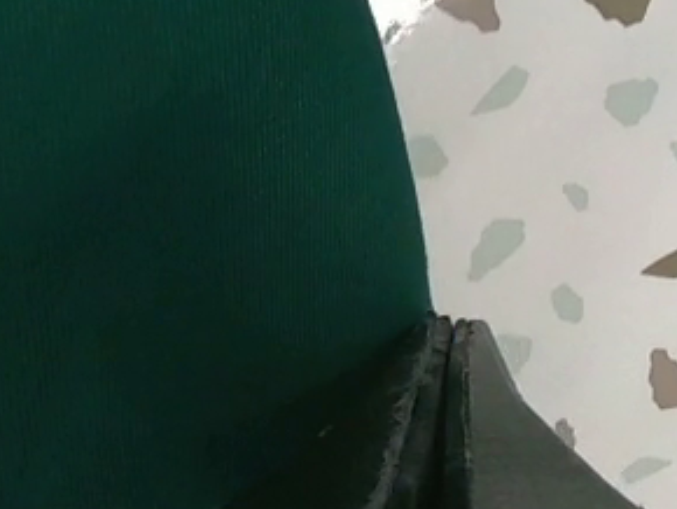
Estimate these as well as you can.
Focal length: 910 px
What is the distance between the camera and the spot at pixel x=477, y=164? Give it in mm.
194
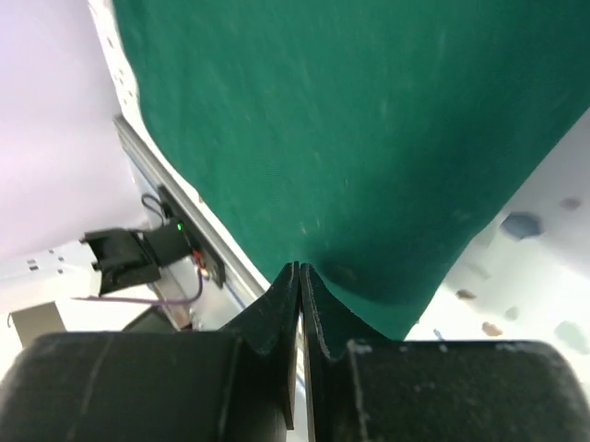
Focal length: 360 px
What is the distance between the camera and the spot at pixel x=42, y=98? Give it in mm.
584
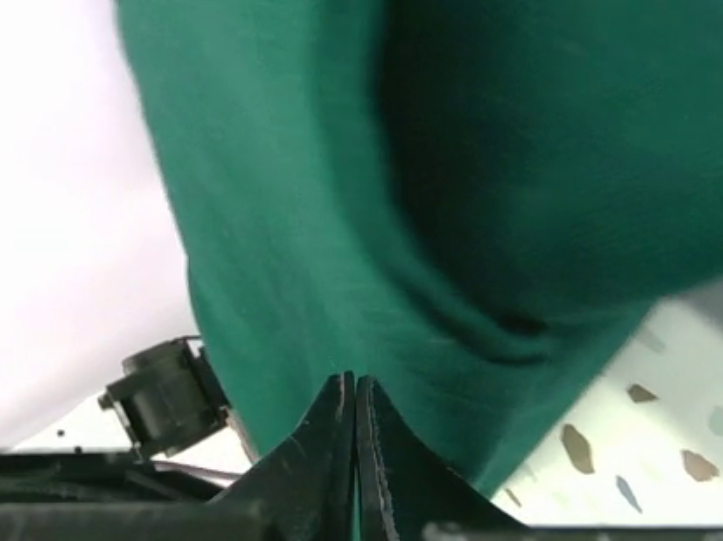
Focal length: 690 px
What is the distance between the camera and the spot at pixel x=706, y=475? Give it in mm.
155
